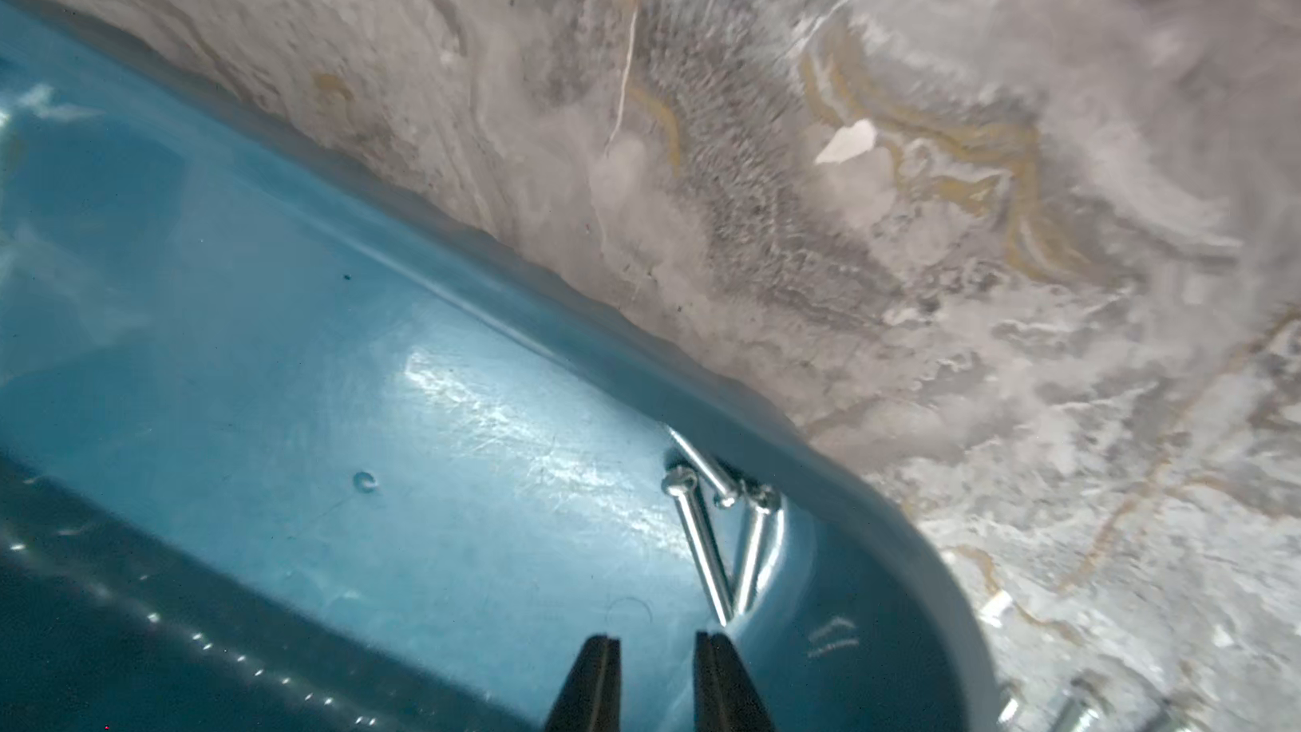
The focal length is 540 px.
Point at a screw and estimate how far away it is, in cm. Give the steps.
Position in the image: (679, 484)
Endpoints: (673, 466), (730, 605)
Span in pixels = √((730 − 673)² + (605 − 466)²) = 150 px
Actual span ≈ 4.0 cm
Distance from the camera = focal length × actual span ÷ span in pixels = 540 × 4.0 ÷ 150 = 14.4 cm
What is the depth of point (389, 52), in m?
0.118
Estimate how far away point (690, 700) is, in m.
0.155
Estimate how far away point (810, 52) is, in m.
0.113
